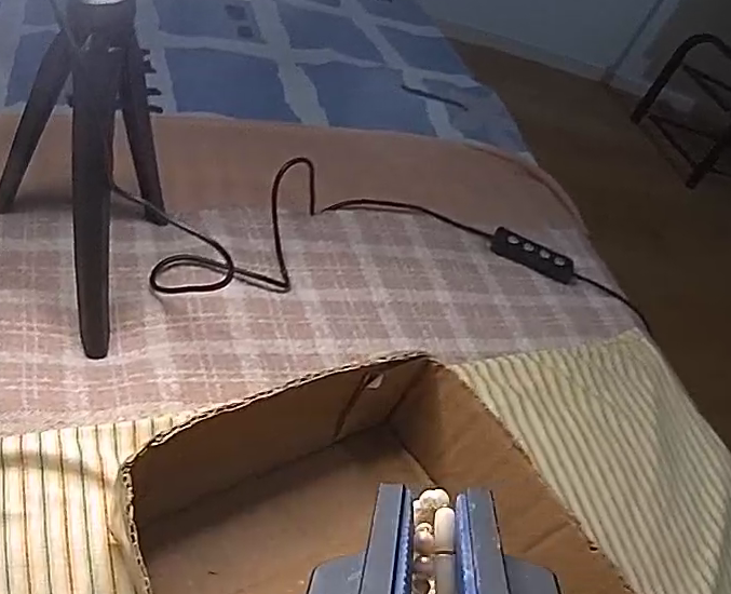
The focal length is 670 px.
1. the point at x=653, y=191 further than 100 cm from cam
yes
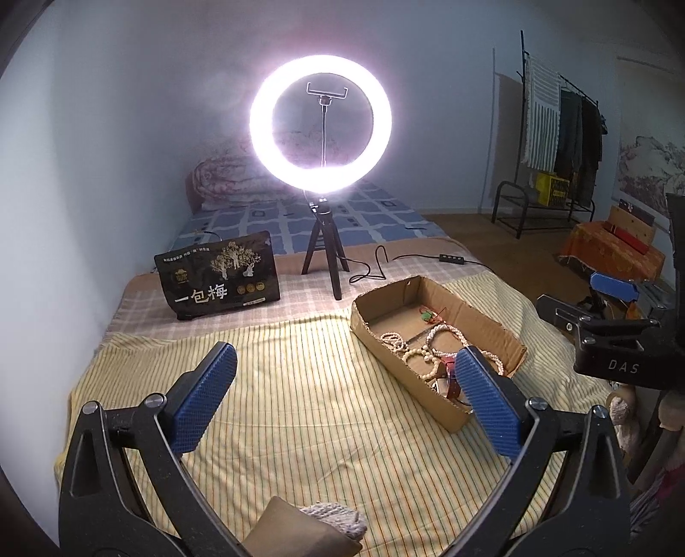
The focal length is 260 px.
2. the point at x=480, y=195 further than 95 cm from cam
yes
